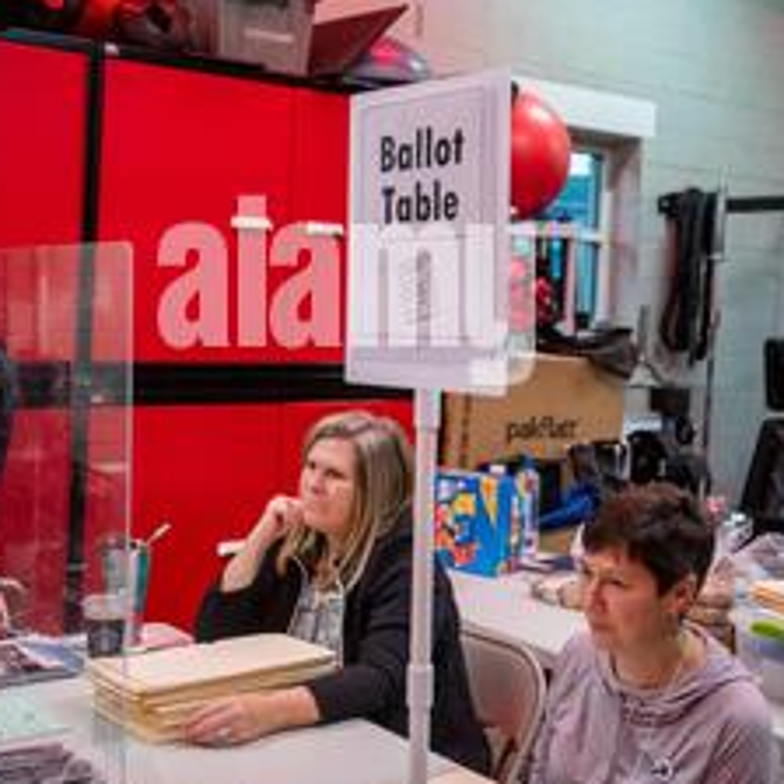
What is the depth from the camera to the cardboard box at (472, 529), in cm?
303.1
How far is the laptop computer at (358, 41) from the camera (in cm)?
383.6
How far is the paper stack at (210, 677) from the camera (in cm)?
177.1
